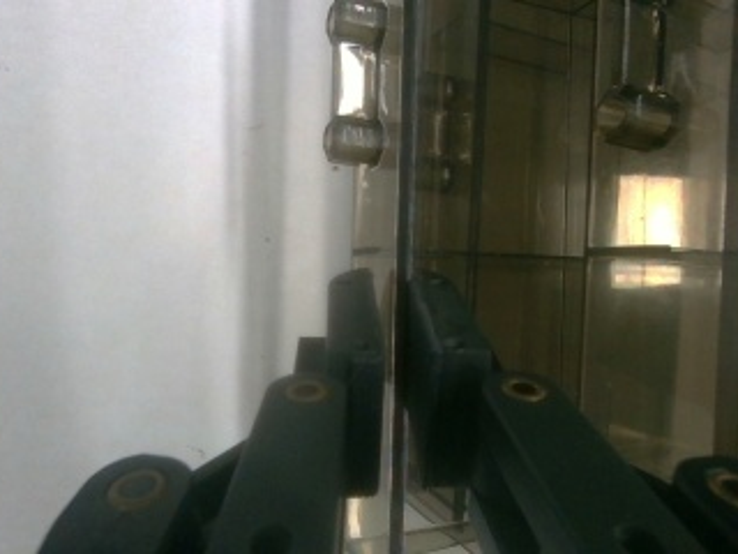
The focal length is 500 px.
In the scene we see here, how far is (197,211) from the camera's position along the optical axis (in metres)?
0.144

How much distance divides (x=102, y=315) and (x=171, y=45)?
0.257 ft

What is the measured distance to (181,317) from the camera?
14.3 cm

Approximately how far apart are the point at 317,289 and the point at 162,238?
0.049 meters

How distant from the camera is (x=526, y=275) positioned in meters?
0.167

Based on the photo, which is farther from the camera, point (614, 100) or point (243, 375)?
point (243, 375)

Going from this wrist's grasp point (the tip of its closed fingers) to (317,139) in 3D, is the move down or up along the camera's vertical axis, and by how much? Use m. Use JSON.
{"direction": "up", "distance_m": 0.050}

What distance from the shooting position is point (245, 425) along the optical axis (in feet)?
0.497

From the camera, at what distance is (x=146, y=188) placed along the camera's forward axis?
138mm

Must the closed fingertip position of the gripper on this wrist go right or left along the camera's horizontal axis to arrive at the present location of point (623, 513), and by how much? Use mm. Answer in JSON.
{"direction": "right", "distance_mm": 22}

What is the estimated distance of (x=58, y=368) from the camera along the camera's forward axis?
5.14 inches

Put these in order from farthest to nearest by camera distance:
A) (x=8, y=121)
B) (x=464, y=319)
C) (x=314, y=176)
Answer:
(x=314, y=176) → (x=8, y=121) → (x=464, y=319)

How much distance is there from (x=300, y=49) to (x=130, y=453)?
5.12 inches

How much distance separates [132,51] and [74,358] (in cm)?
8.6

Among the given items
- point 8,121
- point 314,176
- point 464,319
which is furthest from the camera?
point 314,176

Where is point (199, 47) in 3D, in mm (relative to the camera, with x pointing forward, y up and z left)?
(142, 66, 49)

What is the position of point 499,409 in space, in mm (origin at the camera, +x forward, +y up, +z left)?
(65, -17, -17)

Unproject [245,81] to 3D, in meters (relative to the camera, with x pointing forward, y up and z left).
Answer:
(0.148, 0.058, 0.037)

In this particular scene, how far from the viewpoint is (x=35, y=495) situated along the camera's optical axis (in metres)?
0.129

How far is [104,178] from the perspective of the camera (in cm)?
13.3

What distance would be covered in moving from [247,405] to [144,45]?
108 millimetres

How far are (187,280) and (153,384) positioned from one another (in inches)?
1.23

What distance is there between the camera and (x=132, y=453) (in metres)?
0.138

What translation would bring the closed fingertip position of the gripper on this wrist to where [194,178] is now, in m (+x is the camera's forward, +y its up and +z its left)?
(0.030, 0.035, 0.053)

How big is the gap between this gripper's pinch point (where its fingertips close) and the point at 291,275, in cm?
5.1

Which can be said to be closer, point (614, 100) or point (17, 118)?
point (614, 100)

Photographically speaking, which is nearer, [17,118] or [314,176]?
[17,118]
